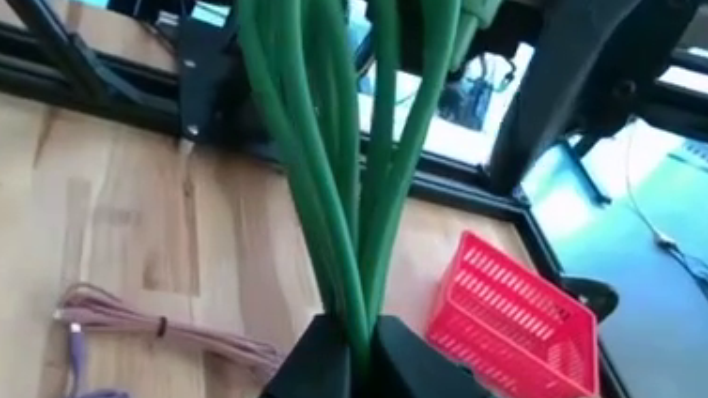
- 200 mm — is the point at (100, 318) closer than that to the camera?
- No
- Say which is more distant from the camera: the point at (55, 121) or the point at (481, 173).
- Of the point at (55, 121) and the point at (481, 173), the more distant from the viewpoint is the point at (481, 173).
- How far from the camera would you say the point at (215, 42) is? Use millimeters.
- In this image, the depth of the point at (215, 42) is roughly 668 mm.
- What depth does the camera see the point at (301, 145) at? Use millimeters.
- The distance between the lens and the point at (301, 145) is 94 mm.
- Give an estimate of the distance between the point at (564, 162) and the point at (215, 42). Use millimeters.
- The point at (564, 162) and the point at (215, 42) sit about 3051 mm from each other.
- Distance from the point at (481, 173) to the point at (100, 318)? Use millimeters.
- distance from the point at (100, 318) to the point at (481, 173) is roughly 522 mm
